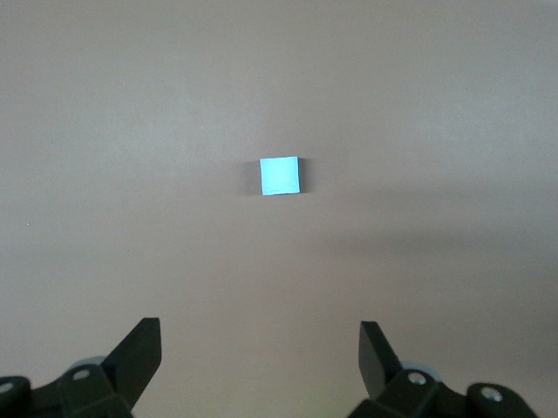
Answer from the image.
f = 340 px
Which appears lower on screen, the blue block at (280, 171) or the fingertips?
the fingertips

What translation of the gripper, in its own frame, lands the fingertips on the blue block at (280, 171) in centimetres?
0.7cm to the right, then 9.4cm up, then 39.4cm forward

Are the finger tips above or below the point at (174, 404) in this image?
above

